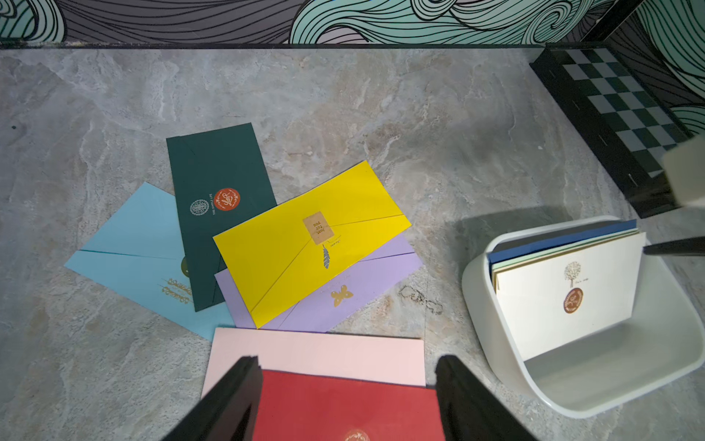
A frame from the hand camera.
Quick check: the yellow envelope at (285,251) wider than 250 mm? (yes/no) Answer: No
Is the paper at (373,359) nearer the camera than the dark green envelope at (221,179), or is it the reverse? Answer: The paper is the nearer one.
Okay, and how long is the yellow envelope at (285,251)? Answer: close to 218 mm
